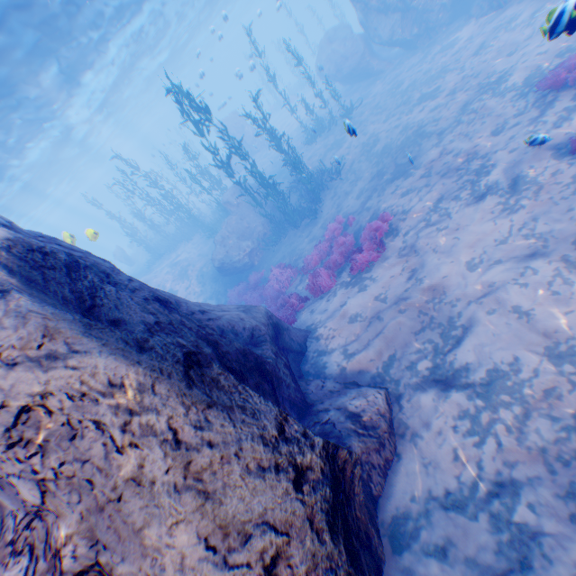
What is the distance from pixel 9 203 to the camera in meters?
30.3

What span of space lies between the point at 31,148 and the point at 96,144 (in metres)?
20.5

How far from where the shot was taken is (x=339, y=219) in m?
12.7

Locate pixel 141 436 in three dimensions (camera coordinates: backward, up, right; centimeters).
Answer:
(-234, -120, -118)

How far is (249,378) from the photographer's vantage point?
443 cm

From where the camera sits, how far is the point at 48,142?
25.4 metres

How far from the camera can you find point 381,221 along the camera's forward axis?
958 centimetres

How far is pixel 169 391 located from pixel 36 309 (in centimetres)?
137

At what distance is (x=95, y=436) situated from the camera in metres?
2.34

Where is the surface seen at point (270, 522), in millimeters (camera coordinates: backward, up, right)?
(-2380, -1932, -140)

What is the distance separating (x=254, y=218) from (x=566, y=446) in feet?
55.5

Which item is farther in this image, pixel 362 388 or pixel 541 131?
pixel 541 131

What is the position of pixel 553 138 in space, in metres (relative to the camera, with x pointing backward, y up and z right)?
(-7.34, 3.82, 6.77)

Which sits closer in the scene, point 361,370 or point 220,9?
point 361,370

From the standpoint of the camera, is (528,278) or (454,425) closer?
(454,425)

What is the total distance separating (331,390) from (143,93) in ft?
159

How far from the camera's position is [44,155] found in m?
27.3

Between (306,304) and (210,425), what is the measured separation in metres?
8.03

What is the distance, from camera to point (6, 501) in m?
2.69

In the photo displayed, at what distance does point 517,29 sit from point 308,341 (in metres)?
15.8

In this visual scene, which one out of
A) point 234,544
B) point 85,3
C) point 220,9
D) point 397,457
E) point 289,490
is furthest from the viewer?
point 220,9

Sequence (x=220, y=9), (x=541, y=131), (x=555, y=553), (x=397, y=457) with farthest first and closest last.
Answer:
(x=220, y=9)
(x=541, y=131)
(x=397, y=457)
(x=555, y=553)

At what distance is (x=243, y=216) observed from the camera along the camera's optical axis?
18.8m
